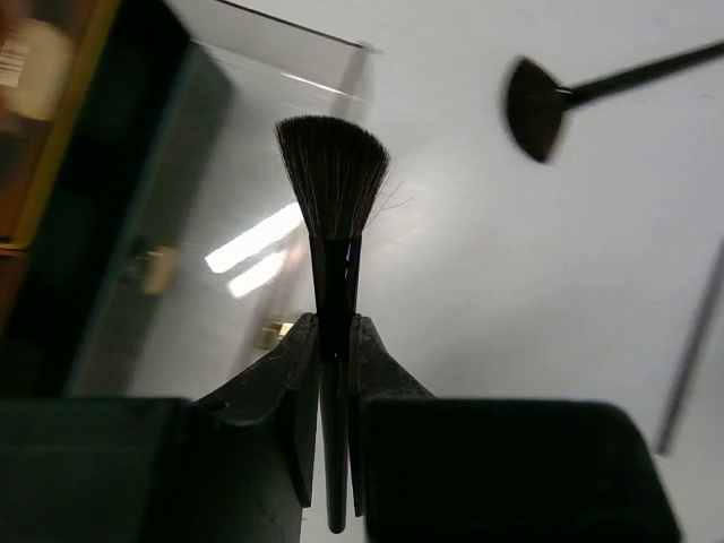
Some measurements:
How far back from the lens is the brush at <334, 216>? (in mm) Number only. 121
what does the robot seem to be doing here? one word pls Grasping
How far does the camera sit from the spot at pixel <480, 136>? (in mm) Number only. 362
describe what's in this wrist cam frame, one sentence A black gripper holds a dark-bristled brush over a white surface, with a blurry fan-shaped brush, a thin rod, a clear container and some dark boxy objects in the background.
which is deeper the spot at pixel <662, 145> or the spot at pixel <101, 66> spot at pixel <662, 145>
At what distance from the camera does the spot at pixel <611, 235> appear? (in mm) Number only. 351
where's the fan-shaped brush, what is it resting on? The fan-shaped brush is lying on the white surface.
